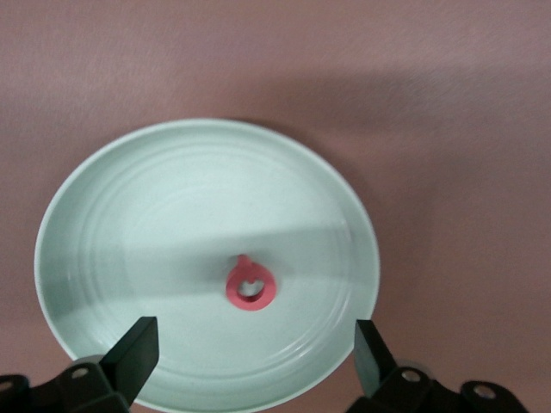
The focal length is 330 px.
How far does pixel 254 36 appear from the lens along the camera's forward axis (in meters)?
0.177

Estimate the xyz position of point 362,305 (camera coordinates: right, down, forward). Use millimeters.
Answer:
(55, 63, 217)

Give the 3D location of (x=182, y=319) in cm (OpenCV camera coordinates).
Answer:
(-6.7, 7.6, 23.0)

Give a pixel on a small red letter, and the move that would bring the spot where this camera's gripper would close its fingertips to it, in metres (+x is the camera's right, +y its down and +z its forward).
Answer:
(250, 289), offset (-0.009, -0.008, 0.062)

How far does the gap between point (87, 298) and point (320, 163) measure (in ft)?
0.559

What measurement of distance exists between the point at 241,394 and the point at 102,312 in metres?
0.112

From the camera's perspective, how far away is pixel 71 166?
0.194 meters

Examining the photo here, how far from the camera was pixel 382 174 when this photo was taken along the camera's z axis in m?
0.208

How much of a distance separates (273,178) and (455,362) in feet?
0.696

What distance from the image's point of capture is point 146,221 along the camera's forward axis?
0.206 meters

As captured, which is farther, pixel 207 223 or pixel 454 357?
pixel 454 357

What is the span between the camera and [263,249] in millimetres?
217

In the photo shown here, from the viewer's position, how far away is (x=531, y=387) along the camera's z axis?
0.281 m

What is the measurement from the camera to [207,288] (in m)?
0.224

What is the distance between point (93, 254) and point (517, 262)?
290 millimetres

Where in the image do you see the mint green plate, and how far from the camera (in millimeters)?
(172,197), 202 millimeters

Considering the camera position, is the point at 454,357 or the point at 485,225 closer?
the point at 485,225

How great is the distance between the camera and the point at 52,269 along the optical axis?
7.64 inches

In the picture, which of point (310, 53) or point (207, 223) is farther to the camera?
point (207, 223)
